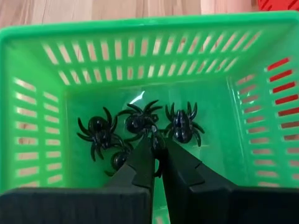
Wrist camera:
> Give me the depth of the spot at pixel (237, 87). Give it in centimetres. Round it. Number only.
15
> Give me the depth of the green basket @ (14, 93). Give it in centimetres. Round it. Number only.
9
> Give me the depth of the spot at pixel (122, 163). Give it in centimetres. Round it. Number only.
13
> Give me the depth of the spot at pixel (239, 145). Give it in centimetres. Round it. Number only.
14
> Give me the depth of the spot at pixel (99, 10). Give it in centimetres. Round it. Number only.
15
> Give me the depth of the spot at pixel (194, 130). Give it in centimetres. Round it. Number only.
14
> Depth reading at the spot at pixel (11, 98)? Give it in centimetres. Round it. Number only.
9
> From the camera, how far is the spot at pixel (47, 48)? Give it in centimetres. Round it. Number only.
9
